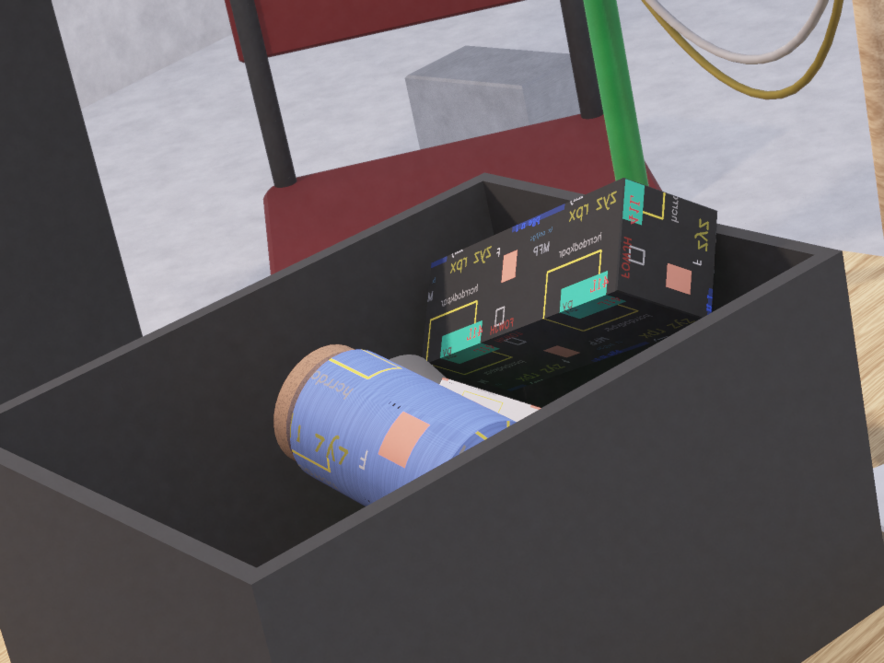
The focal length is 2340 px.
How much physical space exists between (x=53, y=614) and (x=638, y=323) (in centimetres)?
35.9

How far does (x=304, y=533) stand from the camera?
4.718ft

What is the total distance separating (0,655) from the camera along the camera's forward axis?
1.497m

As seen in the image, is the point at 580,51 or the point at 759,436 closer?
the point at 759,436

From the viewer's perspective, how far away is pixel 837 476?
1.296 m

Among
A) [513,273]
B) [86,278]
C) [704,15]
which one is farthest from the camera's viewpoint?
[704,15]

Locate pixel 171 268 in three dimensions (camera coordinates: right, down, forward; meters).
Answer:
(-0.458, -0.107, 3.974)

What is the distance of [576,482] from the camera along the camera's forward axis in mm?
1168

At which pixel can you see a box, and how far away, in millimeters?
(572,286), 1303 millimeters

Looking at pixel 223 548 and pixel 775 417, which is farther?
pixel 223 548

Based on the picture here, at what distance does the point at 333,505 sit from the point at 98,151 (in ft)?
10.855

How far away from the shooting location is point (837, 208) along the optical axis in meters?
3.633

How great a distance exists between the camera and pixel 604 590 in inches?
47.08

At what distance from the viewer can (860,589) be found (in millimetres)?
1328

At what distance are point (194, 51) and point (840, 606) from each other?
4027 mm

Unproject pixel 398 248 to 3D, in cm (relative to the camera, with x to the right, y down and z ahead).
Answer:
(-2.7, -5.1, 144.2)

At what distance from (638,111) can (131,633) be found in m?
3.147

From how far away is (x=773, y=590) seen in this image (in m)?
1.280
